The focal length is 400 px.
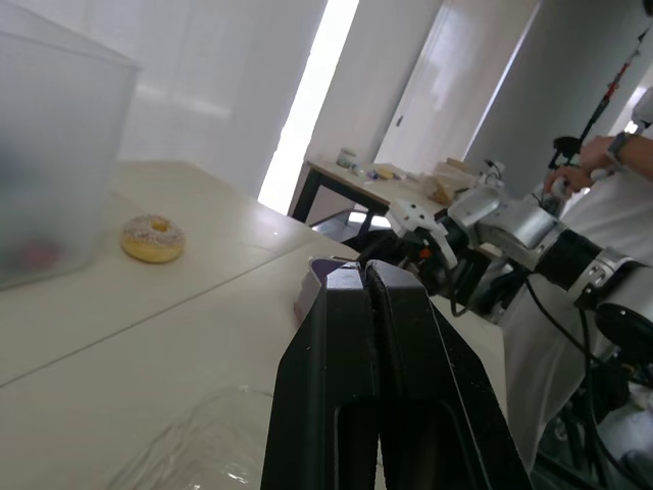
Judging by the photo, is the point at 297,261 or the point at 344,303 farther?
the point at 297,261

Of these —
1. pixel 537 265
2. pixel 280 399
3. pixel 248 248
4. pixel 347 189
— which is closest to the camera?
pixel 280 399

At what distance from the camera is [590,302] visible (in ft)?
1.338

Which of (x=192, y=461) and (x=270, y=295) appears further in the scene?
(x=270, y=295)

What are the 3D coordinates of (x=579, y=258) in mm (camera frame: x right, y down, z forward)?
(262, 14, 413)

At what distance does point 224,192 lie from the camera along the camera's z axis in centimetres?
81.9

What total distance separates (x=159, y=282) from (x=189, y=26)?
68.8 centimetres

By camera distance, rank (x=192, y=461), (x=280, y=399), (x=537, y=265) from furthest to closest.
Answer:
(x=537, y=265), (x=192, y=461), (x=280, y=399)

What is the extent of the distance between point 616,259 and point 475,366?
0.426m

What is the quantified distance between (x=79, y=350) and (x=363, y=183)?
1.304 m

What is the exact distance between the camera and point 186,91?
37.98 inches

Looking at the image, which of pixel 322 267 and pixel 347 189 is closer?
pixel 322 267

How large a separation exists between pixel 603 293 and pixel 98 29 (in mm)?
882

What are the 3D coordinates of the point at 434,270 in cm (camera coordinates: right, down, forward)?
(11.8, 2.7, 44.3)

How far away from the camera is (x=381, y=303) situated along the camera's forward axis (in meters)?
0.073

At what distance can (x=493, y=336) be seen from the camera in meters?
0.682

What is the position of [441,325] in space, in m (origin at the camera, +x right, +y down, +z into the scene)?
(0.020, 0.014, 0.069)

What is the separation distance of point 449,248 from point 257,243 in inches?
13.21

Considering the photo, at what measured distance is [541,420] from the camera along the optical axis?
0.933 meters

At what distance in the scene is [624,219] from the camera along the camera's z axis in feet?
2.827

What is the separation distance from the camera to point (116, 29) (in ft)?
2.458

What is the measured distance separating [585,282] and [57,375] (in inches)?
19.15

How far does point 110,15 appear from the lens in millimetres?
728
